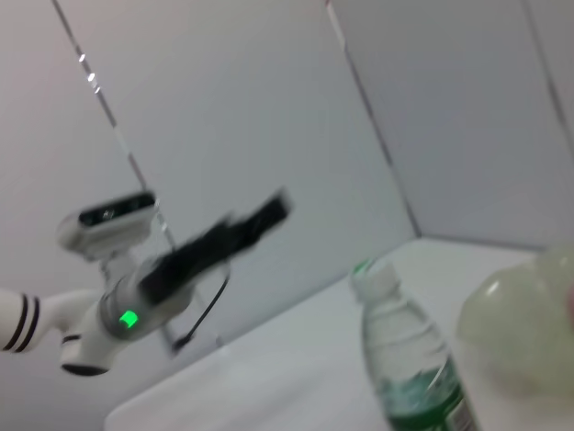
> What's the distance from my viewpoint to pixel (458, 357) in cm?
Roughly 58.4 cm.
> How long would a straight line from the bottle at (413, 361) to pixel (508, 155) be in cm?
Roughly 42.9 cm.
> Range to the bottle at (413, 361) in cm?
Roughly 37.4 cm.
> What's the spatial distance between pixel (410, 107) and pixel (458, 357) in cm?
Roughly 41.9 cm.
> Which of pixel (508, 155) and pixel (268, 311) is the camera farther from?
Pixel (268, 311).
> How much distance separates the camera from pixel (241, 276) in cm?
Roughly 94.3 cm.
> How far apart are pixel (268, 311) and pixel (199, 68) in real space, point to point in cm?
Roughly 41.9 cm.
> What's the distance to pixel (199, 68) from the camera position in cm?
Roughly 89.0 cm.
